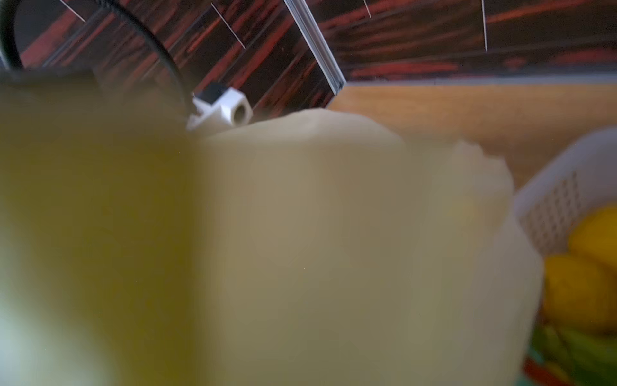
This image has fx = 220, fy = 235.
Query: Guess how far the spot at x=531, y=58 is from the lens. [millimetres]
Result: The camera is 365 millimetres from the spot at x=531, y=58.
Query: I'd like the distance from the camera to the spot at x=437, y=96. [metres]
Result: Estimated at 0.467 metres.
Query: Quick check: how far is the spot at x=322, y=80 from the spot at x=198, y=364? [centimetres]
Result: It's about 80.8 centimetres.
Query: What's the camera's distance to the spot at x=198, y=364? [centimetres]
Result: Roughly 10.0 centimetres from the viewpoint.
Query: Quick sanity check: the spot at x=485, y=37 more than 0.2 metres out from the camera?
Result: yes
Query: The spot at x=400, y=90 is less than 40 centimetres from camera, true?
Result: no
